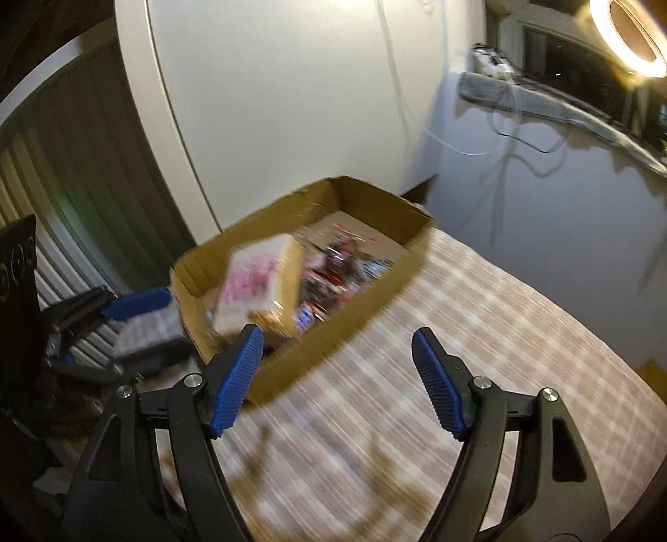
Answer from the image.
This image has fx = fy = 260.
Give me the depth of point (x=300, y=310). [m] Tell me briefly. Along the camera's viewing axis, point (x=300, y=310) is 0.218 metres out.
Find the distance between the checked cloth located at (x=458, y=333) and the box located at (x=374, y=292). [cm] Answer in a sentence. The box located at (x=374, y=292) lies at a distance from the checked cloth located at (x=458, y=333) of about 9.8 centimetres.
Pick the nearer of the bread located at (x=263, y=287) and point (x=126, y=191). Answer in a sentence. Out of the bread located at (x=263, y=287) and point (x=126, y=191), closest to the camera is the bread located at (x=263, y=287).
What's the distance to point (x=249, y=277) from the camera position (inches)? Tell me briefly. The distance from the camera to point (x=249, y=277) is 8.9 inches.
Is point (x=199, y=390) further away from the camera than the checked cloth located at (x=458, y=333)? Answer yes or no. no
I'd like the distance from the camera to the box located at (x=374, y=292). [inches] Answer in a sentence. From where the picture was taken, the box located at (x=374, y=292) is about 8.9 inches away.
